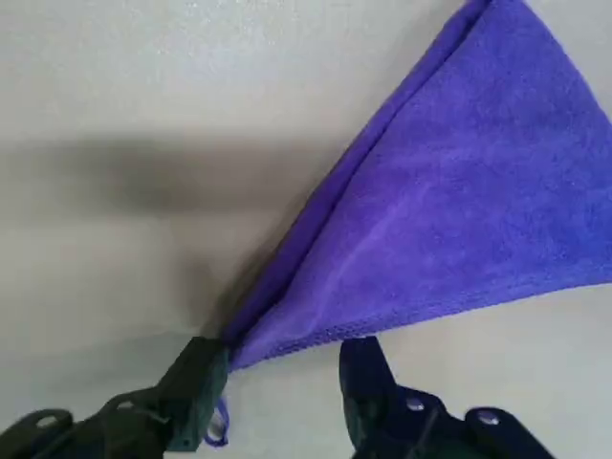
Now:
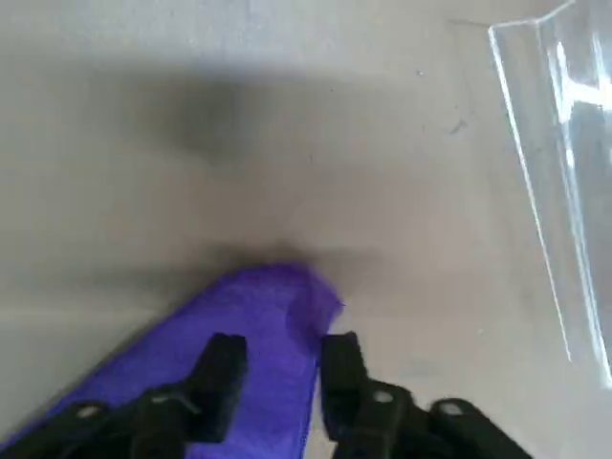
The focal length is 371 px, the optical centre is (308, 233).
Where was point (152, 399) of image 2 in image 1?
on the gripper
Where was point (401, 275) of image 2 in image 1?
out of view
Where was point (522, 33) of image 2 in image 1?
out of view
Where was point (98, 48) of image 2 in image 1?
out of view
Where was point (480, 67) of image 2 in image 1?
out of view
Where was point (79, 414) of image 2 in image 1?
on the gripper
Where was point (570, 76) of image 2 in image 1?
out of view
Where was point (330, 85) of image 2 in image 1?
out of view
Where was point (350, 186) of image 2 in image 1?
out of view
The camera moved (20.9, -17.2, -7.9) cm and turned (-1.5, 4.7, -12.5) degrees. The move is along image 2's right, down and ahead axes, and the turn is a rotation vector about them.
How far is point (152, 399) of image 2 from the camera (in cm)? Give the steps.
Same point in image 1: it moves with the camera, so can't triangulate
Depth ≈ 9.6 cm
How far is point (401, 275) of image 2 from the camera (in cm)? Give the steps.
Same point in image 1: out of view, so can't triangulate
Depth ≈ 23.6 cm
